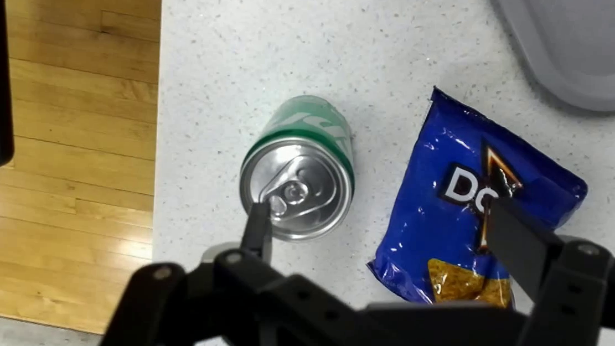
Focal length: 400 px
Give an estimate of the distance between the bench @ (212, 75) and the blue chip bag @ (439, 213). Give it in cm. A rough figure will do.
Approximately 18 cm.
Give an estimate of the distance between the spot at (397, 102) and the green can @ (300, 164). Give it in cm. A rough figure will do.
Approximately 12 cm.
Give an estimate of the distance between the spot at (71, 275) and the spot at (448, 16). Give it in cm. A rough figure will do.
Approximately 155 cm.
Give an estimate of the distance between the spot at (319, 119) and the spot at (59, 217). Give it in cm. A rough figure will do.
Approximately 142 cm.
